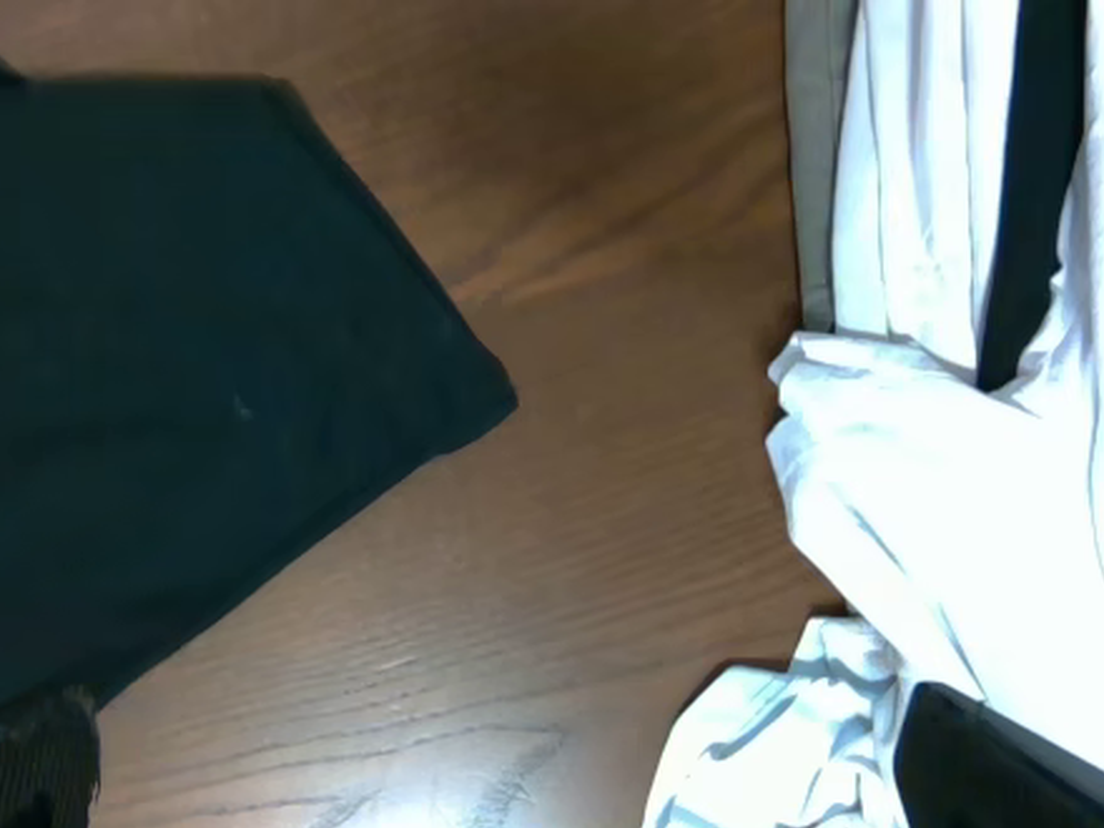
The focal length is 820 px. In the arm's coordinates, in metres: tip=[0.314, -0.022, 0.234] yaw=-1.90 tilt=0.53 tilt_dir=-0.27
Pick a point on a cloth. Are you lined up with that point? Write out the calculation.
Cloth: pixel (1050, 523)
Going straight down, the gripper lands at: (517, 590)
Gap right in the picture: about 0.189 m
Gap up in the picture: about 0.028 m
Picture right, in the arm's axes = (cos(yaw), sin(yaw)) = (cos(-1.90), sin(-1.90)) = (-0.323, -0.946)
Picture up, in the arm's axes = (-sin(yaw), cos(yaw)) = (0.946, -0.323)
Move = gap right * picture right + gap up * picture up = 0.189 * (-0.323, -0.946) + 0.028 * (0.946, -0.323) = (-0.035, -0.188) m
New position = tip + move = (0.314, -0.022) + (-0.035, -0.188) = (0.279, -0.210) m
Distance to move = sqrt((-0.035)^2 + (-0.188)^2) = 0.191 m
Lined up (within 0.02 m)? 0.191 >= 0.02, so no
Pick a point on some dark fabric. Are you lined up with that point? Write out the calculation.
Dark fabric: pixel (91, 350)
Going straight down, the gripper lands at: (517, 590)
Gap right in the picture: about -0.184 m
Gap up in the picture: about 0.101 m
Picture right, in the arm's axes = (cos(yaw), sin(yaw)) = (cos(-1.90), sin(-1.90)) = (-0.323, -0.946)
Picture up, in the arm's axes = (-sin(yaw), cos(yaw)) = (0.946, -0.323)
Move = gap right * picture right + gap up * picture up = -0.184 * (-0.323, -0.946) + 0.101 * (0.946, -0.323) = (0.155, 0.141) m
New position = tip + move = (0.314, -0.022) + (0.155, 0.141) = (0.469, 0.119) m
Distance to move = sqrt(0.155^2 + 0.141^2) = 0.210 m
Lined up (within 0.02 m)? 0.210 >= 0.02, so no
